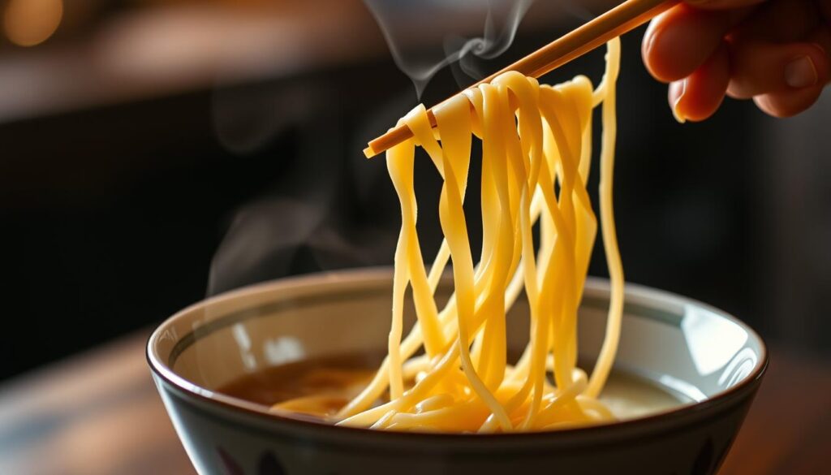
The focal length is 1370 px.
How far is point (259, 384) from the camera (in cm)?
46.4
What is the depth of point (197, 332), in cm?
43.8
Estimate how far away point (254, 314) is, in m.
0.468
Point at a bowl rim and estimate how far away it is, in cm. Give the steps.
Location: (444, 436)
Opposite edges: (149, 361), (758, 381)
Span in pixels = sqrt((758 - 149)^2 + (381 - 361)^2) = 609 px
Real span ≈ 15.7 cm
Depth = focal length * real span / span in pixels = 1370 * 15.7 / 609 = 35.3 cm
